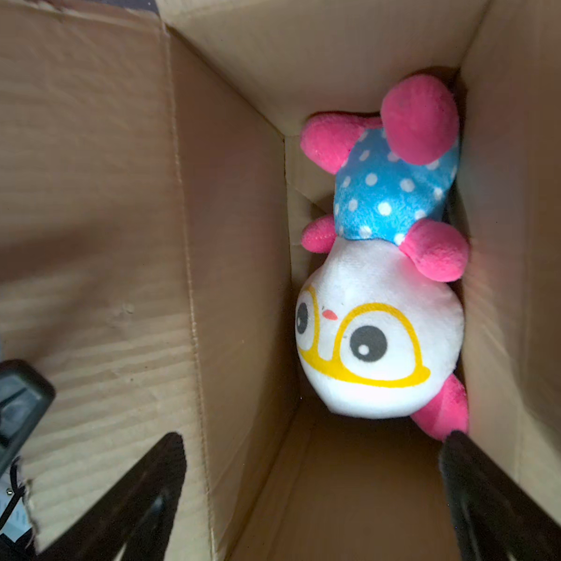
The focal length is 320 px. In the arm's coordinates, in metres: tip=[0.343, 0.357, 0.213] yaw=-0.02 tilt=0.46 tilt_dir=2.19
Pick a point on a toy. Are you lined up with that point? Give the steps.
Toy: at (376, 349)
Spot straight below the gripper: (351, 345)
Gap right in the image ≈ 0.015 m
Gap up in the image ≈ 0.000 m
Image right, in the arm's axes = (cos(yaw), sin(yaw)) = (cos(-0.02), sin(-0.02)) = (1.000, -0.020)
Image up, in the arm's axes = (-sin(yaw), cos(yaw)) = (0.020, 1.000)
Move = gap right × image right + gap up × image up = 0.015 × (1.000, -0.020) + 0.000 × (0.020, 1.000) = (0.015, 0.000) m
New position = tip + move = (0.343, 0.357) + (0.015, 0.000) = (0.358, 0.357) m
Length of the move = √(0.015² + 0.000²) = 0.015 m
Lined up (within 0.02 m)? 0.015 < 0.02, so yes
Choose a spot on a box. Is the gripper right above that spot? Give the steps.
Box: at (109, 243)
Spot straight below the gripper: (351, 345)
Gap right in the image ≈ -0.080 m
Gap up in the image ≈ 0.057 m
Image right, in the arm's axes = (cos(yaw), sin(yaw)) = (cos(-0.02), sin(-0.02)) = (1.000, -0.020)
Image up, in the arm's axes = (-sin(yaw), cos(yaw)) = (0.020, 1.000)
Move = gap right × image right + gap up × image up = -0.080 × (1.000, -0.020) + 0.057 × (0.020, 1.000) = (-0.079, 0.059) m
New position = tip + move = (0.343, 0.357) + (-0.079, 0.059) = (0.264, 0.416) m
Length of the move = √((-0.079)² + 0.059²) = 0.099 m
Lined up (within 0.02 m)? 0.099 ≥ 0.02, so no
